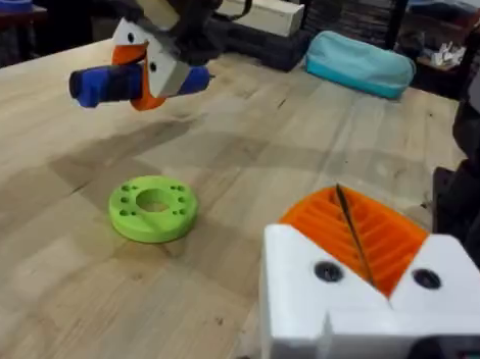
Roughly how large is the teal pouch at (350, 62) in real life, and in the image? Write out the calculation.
Physical span ≈ 23.2 cm
Edges: (308, 48), (410, 82)
Apparent span = sqrt((410 - 308)^2 + (82 - 48)^2) = 108 px
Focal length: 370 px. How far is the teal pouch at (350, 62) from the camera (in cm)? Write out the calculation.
Distance = focal length * physical span / apparent span = 370 * 23.2 / 108 = 79.5 cm
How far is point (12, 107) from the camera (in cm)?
51.5
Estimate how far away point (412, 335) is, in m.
0.08
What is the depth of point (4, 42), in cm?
218.5
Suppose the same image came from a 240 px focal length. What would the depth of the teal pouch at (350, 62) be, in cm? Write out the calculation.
Distance = focal length * physical span / apparent span = 240 * 23.2 / 108 = 51.6 cm
